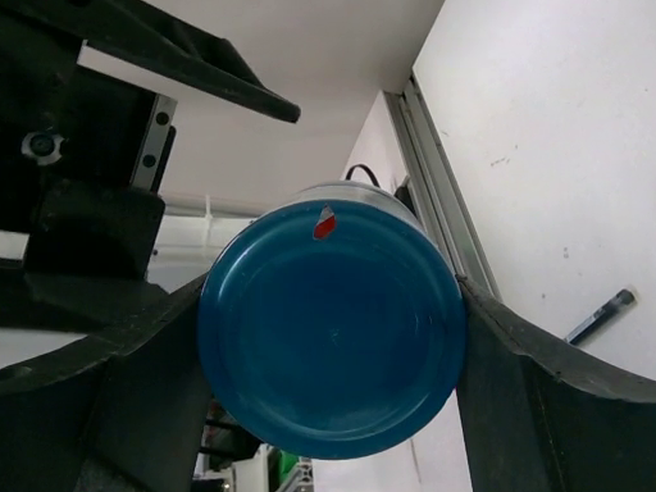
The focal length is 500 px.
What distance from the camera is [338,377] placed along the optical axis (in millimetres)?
120

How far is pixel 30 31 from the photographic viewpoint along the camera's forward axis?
0.573ft

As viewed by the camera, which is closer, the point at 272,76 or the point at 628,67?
the point at 628,67

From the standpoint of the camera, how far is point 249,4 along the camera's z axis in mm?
635

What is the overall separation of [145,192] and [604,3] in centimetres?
35.5

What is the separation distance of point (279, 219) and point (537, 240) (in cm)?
34.2

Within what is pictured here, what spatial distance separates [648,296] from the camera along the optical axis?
302mm

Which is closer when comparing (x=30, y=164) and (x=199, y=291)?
(x=199, y=291)

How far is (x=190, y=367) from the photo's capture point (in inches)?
4.63

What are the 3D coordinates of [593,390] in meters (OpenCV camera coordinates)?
(0.034, 0.018, 0.063)

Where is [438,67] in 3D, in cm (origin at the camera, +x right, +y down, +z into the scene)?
(13.7, -22.1, 60.3)

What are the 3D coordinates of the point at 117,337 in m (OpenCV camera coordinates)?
(-0.039, 0.017, 0.096)

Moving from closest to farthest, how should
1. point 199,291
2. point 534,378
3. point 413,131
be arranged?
1. point 534,378
2. point 199,291
3. point 413,131

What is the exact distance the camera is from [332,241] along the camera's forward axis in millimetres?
114

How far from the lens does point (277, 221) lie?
116 millimetres

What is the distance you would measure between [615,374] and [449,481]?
0.461 meters

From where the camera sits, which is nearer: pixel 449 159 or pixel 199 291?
pixel 199 291

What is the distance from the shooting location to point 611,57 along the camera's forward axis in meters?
0.345

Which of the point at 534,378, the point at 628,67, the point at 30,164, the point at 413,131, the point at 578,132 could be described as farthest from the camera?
the point at 413,131

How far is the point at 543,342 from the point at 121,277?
18.7cm

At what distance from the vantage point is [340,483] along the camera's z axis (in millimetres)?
754

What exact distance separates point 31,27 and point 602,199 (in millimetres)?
344
